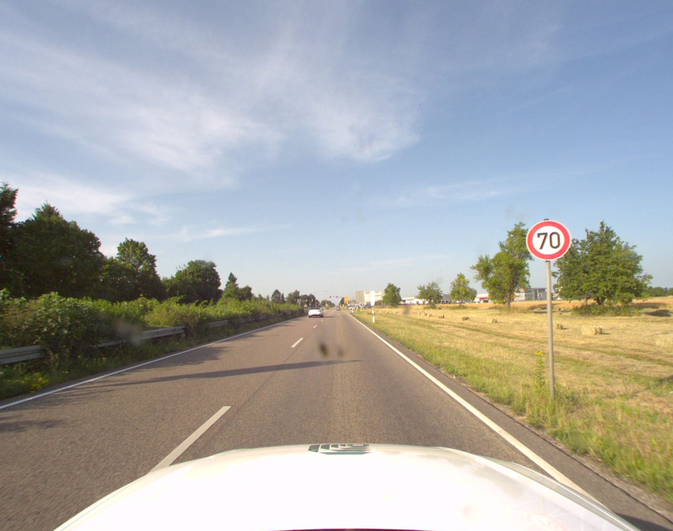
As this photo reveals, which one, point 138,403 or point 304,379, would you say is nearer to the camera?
point 138,403

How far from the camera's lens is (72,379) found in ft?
26.3

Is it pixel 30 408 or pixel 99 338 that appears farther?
pixel 99 338

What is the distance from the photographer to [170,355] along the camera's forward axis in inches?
460

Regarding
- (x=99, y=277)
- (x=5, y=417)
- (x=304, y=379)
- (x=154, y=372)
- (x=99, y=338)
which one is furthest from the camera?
(x=99, y=277)

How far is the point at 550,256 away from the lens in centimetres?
555

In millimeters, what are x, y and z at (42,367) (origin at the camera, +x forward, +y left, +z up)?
(8029, 6555, -2255)

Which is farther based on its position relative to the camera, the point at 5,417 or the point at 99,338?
the point at 99,338

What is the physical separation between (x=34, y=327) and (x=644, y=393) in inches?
499

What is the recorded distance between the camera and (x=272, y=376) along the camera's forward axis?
25.8ft

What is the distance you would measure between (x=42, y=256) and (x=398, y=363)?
34789mm

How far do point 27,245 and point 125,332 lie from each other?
2902cm

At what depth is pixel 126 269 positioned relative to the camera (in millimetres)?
44040

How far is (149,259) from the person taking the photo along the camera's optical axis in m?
48.2

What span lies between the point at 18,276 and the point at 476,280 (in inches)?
1769

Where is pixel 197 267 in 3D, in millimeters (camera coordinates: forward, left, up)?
(68978, 25708, -551)

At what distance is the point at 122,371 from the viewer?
8.74 meters

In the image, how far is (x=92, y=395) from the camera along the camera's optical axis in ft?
20.8

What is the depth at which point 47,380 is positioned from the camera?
6.97 metres

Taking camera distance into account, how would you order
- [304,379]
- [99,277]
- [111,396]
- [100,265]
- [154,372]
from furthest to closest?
[99,277], [100,265], [154,372], [304,379], [111,396]

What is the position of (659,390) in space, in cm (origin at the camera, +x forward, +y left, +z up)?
(689, -613, -235)

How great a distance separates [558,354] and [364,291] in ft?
184

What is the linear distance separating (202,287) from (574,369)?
64257mm
